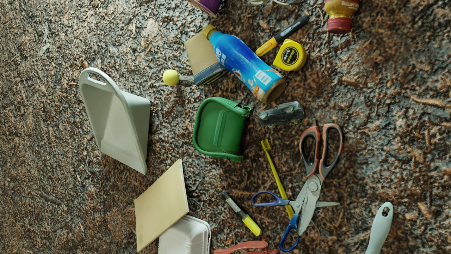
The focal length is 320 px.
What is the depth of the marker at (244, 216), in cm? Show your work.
Edges: (222, 192), (260, 235)
Physical size across the line of sight ~ 12.3 cm
Size in pixels = sqrt((260 - 222)**2 + (235 - 192)**2) = 57 px
Depth = focal length * physical size / size in pixels = 320 * 12.3 / 57 = 69.1 cm
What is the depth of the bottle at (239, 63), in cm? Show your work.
Edges: (203, 28), (280, 95)
Physical size across the line of sight ~ 21.0 cm
Size in pixels = sqrt((280 - 203)**2 + (95 - 28)**2) = 102 px
Depth = focal length * physical size / size in pixels = 320 * 21.0 / 102 = 65.9 cm
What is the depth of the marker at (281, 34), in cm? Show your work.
Edges: (256, 54), (307, 16)
Physical size across the line of sight ~ 12.6 cm
Size in pixels = sqrt((307 - 256)**2 + (54 - 16)**2) = 64 px
Depth = focal length * physical size / size in pixels = 320 * 12.6 / 64 = 63.0 cm
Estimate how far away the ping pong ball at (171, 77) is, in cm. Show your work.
Edges: (171, 69), (171, 86)
Physical size across the line of sight ~ 4.2 cm
Size in pixels = 86 - 69 = 17 px
Depth = focal length * physical size / size in pixels = 320 * 4.2 / 17 = 79.1 cm
